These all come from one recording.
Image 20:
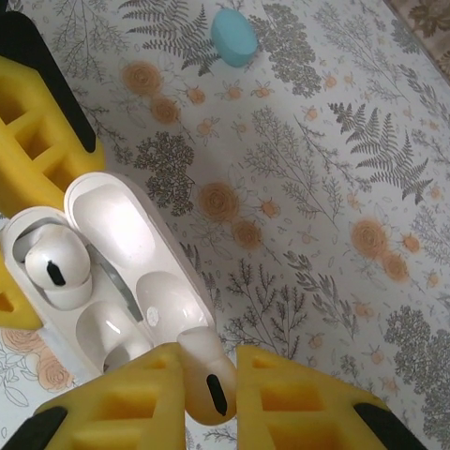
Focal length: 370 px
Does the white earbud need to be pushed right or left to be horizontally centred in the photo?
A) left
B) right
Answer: B)
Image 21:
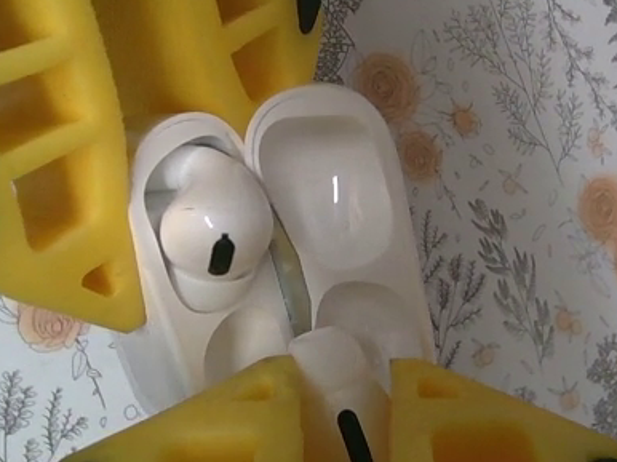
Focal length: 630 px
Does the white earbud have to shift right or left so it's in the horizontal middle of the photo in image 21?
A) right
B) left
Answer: A)
